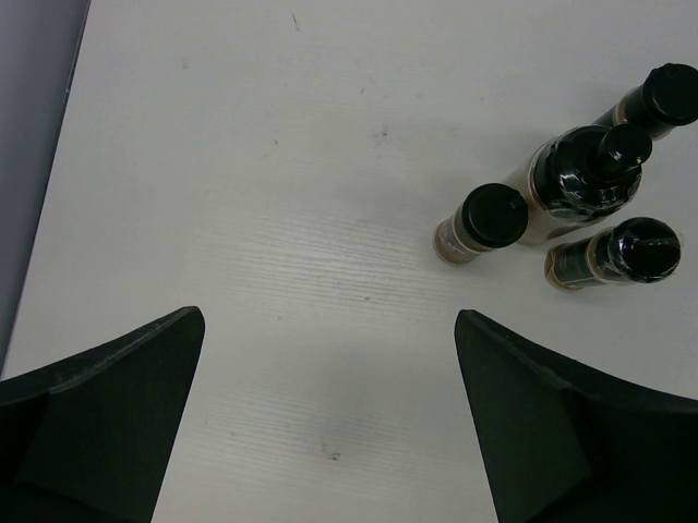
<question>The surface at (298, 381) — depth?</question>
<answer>Approximately 35 centimeters.</answer>
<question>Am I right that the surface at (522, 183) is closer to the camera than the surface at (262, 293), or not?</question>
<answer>Yes.</answer>
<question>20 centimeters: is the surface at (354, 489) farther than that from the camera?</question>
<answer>Yes.</answer>
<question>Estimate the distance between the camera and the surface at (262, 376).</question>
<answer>Approximately 35 centimeters.</answer>
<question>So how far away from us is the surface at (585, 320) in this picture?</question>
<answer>Approximately 35 centimeters.</answer>
